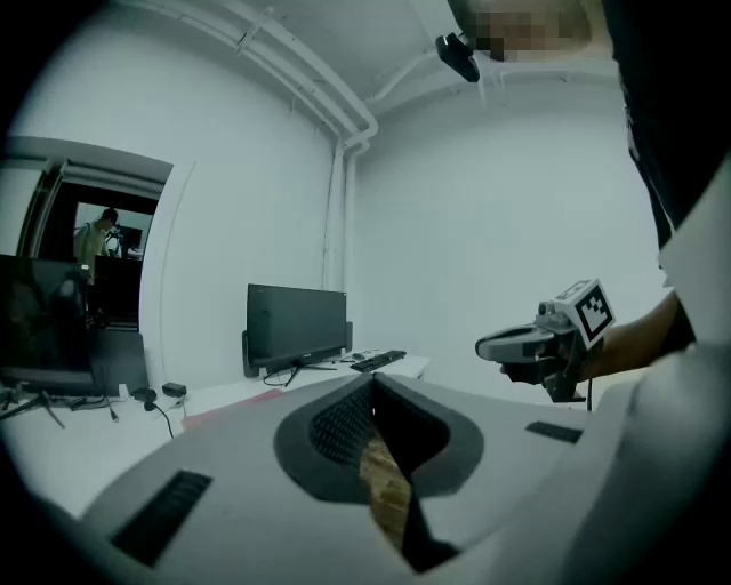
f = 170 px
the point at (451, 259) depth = 113.8 centimeters
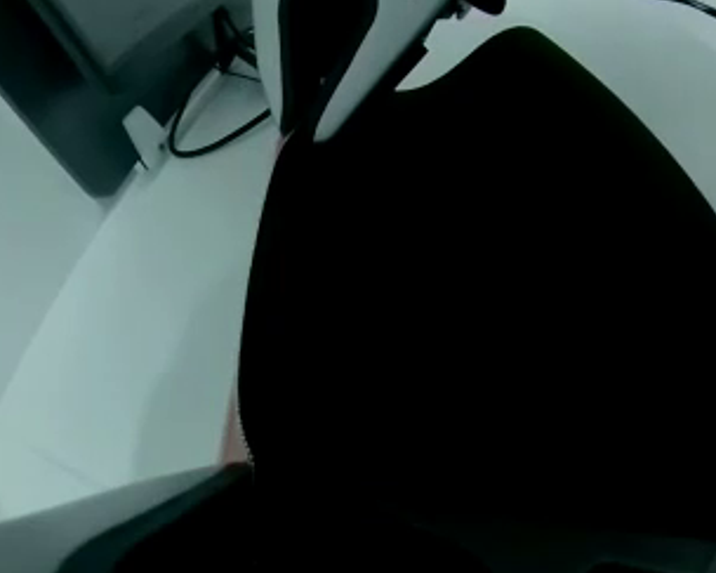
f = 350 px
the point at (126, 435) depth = 15.2 centimeters
